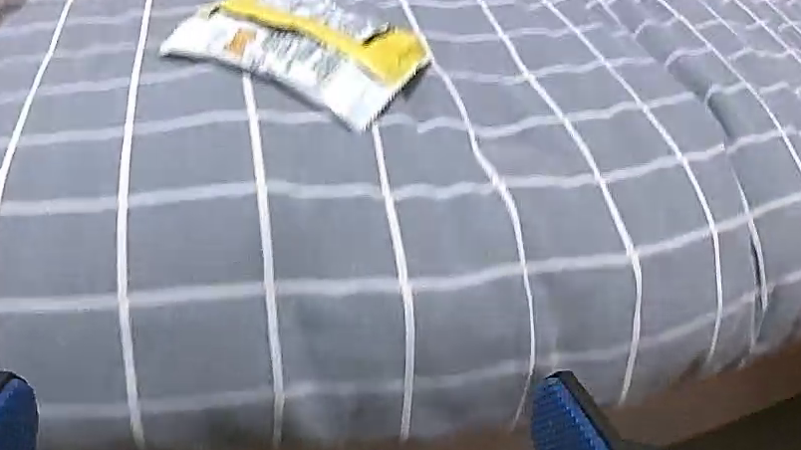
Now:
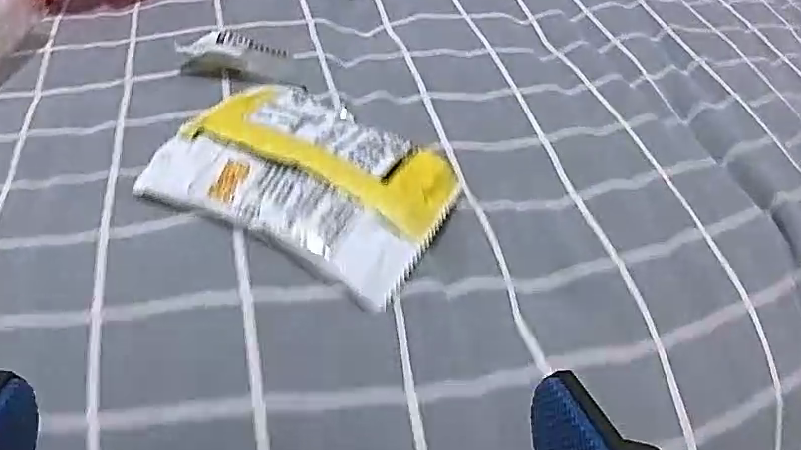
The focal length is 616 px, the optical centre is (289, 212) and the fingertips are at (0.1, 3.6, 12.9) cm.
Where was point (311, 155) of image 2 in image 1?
[307, 23]
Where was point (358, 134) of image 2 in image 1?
[345, 16]
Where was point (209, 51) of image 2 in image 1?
out of view
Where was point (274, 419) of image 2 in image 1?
[274, 197]
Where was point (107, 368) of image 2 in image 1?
[136, 166]
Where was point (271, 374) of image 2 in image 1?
[272, 168]
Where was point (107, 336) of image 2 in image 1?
[136, 144]
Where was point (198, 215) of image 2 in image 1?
[214, 64]
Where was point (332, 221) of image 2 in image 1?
[322, 67]
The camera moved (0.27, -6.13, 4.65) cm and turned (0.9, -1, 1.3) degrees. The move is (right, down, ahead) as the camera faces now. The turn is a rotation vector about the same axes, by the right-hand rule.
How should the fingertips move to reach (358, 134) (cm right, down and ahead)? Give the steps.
Same point in image 1: (345, 16)
Lens distortion: too large to triangulate
Estimated depth ≈ 24.4 cm
Right of the camera = (x - centre x) · depth / focal length = (358 - 289) · 24.4 / 616 = 2.7 cm
Down from the camera = (y - centre y) · depth / focal length = (134 - 212) · 24.4 / 616 = -3.1 cm
From the fingertips = (right, down, depth) - fingertips = (2.7, -3.1, 24.4) - (0.1, 3.6, 12.9) = (2.6, -6.7, 11.5) cm
Between the fingers? no
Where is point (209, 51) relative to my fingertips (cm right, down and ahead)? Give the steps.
Same point in image 1: out of view, so can't triangulate
Estimated depth ≈ 29.3 cm
Right of the camera ≈ -3.9 cm
Down from the camera ≈ -7.9 cm
From the fingertips = (right, down, depth) - fingertips = (-3.9, -7.9, 29.3) - (0.1, 3.6, 12.9) = (-4.0, -11.5, 16.4) cm
Between the fingers? no
